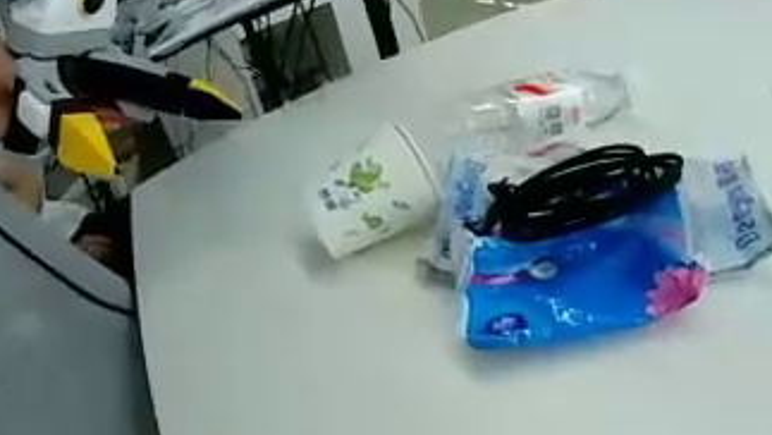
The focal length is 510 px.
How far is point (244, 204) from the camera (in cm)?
42.9
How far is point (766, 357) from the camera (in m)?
0.22
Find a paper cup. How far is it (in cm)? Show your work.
Position in the image: (376, 192)
Edges: (314, 218), (426, 163)
Size in the image = √((426 − 314)² + (218 − 163)²) = 125 px
Real size ≈ 7.8 cm
Depth = focal length × real size ÷ size in the image = 510 × 7.8 ÷ 125 = 31.8 cm
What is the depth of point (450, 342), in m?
0.27
